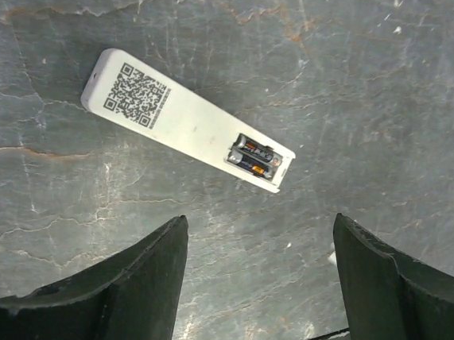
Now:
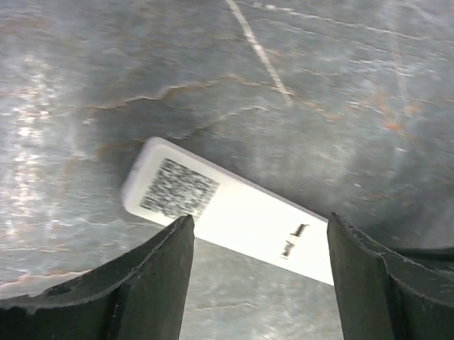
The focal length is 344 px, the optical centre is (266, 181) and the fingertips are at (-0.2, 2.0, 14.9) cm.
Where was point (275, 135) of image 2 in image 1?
[191, 28]
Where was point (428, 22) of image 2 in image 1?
out of view
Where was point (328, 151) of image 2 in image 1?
[240, 52]
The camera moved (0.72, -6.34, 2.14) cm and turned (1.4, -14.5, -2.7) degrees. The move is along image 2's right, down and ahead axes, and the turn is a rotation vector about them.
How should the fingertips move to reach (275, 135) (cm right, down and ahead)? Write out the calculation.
Match in image 1: (191, 28)
Lens distortion: small
With the camera's turn undone = (191, 28) rotated by (-1.4, 14.5, 2.7) degrees = (286, 40)
Shift in y = 40 − 135 = -95 px
Pixels from centre = 40 − 181 = -141 px
Depth = (focal length × move down − pixels from centre × move ahead) / shift = (344 × (-6.34) − (-141) × 2.14) / (-95) = (-2180.96 − (-301.74)) / (-95) = -1879.22 / (-95) = 19.8 cm
Right of the camera = (x − centre x) × depth / focal length = (275 − 266) × 19.8 / 344 = 0.5 cm
Down from the camera = (y − centre y) × depth / focal length = (135 − 181) × 19.8 / 344 = -2.6 cm
From the fingertips = (right, down, depth) − fingertips = (0.5, -2.6, 19.8) − (-0.2, 2.0, 14.9) = (0.7, -4.6, 4.9) cm
If I closed now, would that point be between the fingertips? no
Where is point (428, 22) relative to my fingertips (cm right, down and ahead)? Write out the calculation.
Match in image 1: out of view, so can't triangulate
Depth by eye ≈ 21.1 cm
Right of the camera ≈ 10.1 cm
Down from the camera ≈ -9.9 cm
From the fingertips = (right, down, depth) − fingertips = (10.1, -9.9, 21.1) − (-0.2, 2.0, 14.9) = (10.3, -11.9, 6.2) cm
If I closed now, would that point be between the fingertips? no
